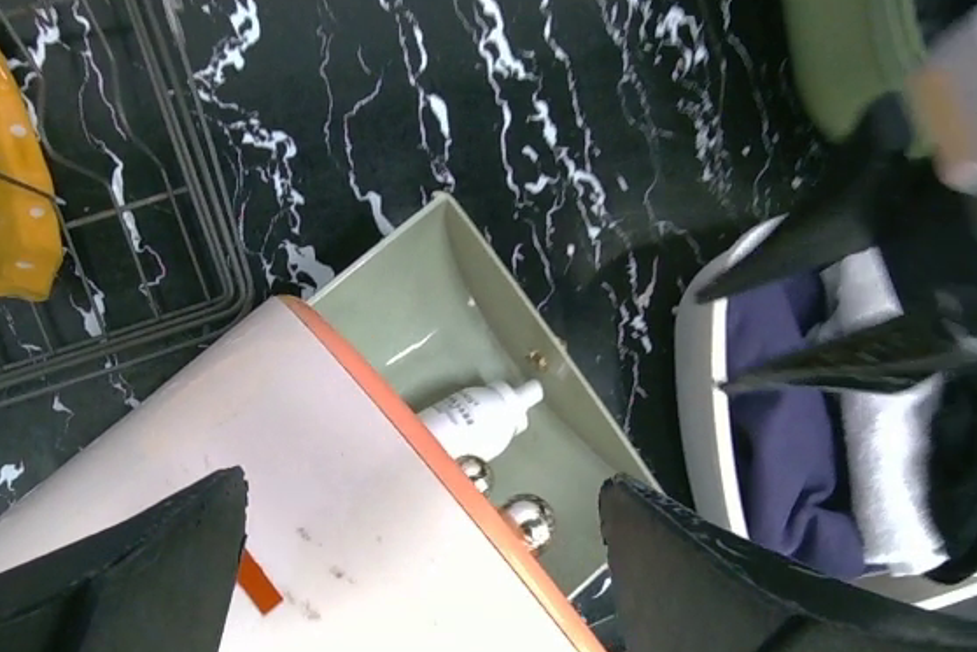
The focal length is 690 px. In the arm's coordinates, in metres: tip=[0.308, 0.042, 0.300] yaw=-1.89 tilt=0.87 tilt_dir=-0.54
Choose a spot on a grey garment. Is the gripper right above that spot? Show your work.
Grey garment: at (885, 425)
Going straight down, the gripper lands at: (383, 466)
Gap right in the picture ≈ 0.334 m
Gap up in the picture ≈ 0.002 m
Picture right, in the arm's axes = (cos(yaw), sin(yaw)) = (cos(-1.89), sin(-1.89)) = (-0.314, -0.949)
Picture up, in the arm's axes = (-sin(yaw), cos(yaw)) = (0.949, -0.314)
Move = gap right × picture right + gap up × picture up = 0.334 × (-0.314, -0.949) + 0.002 × (0.949, -0.314) = (-0.103, -0.318) m
New position = tip + move = (0.308, 0.042) + (-0.103, -0.318) = (0.205, -0.276) m
Distance to move = √((-0.103)² + (-0.318)²) = 0.334 m
Lined up (within 0.02 m)? 0.334 ≥ 0.02, so no
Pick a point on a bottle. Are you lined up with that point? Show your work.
Bottle: at (475, 421)
Going straight down, the gripper lands at: (383, 466)
Gap right in the picture ≈ 0.088 m
Gap up in the picture ≈ 0.003 m
Picture right, in the arm's axes = (cos(yaw), sin(yaw)) = (cos(-1.89), sin(-1.89)) = (-0.314, -0.949)
Picture up, in the arm's axes = (-sin(yaw), cos(yaw)) = (0.949, -0.314)
Move = gap right × picture right + gap up × picture up = 0.088 × (-0.314, -0.949) + 0.003 × (0.949, -0.314) = (-0.025, -0.084) m
New position = tip + move = (0.308, 0.042) + (-0.025, -0.084) = (0.283, -0.042) m
Distance to move = √((-0.025)² + (-0.084)²) = 0.088 m
Lined up (within 0.02 m)? 0.088 ≥ 0.02, so no
